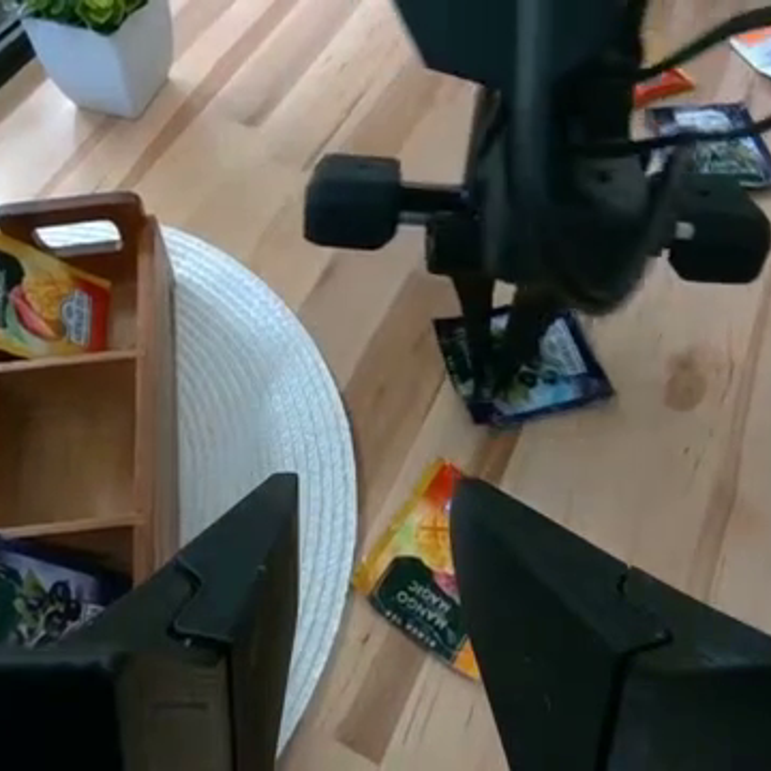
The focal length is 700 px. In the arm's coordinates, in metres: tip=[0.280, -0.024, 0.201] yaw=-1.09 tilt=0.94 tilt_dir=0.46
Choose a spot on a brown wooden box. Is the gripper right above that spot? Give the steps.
Brown wooden box: at (69, 461)
Spot straight below the gripper: (341, 717)
Offset right in the image ≈ -0.127 m
Offset up in the image ≈ 0.109 m
Image right, in the arm's axes = (cos(yaw), sin(yaw)) = (cos(-1.09), sin(-1.09)) = (0.462, -0.887)
Image up, in the arm's axes = (-sin(yaw), cos(yaw)) = (0.887, 0.462)
Move = offset right × image right + offset up × image up = -0.127 × (0.462, -0.887) + 0.109 × (0.887, 0.462) = (0.038, 0.163) m
Target = tip + move = (0.280, -0.024) + (0.038, 0.163) = (0.318, 0.139) m
Length of the move = √(0.038² + 0.163²) = 0.167 m
Lined up (within 0.02 m)? 0.167 ≥ 0.02, so no
